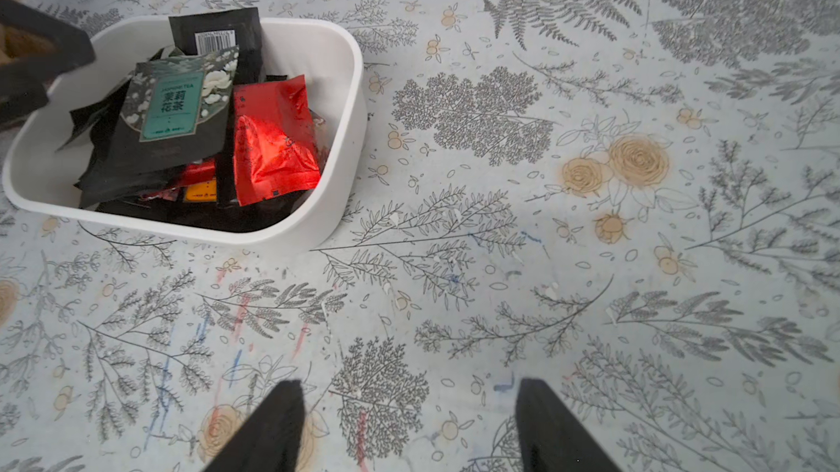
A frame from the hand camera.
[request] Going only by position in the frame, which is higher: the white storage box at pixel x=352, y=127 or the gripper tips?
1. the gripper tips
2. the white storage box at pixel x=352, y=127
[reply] 2.
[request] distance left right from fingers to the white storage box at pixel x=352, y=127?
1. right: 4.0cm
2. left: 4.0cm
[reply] 2.
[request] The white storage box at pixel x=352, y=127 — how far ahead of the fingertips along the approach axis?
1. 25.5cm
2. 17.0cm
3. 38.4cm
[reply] 2.
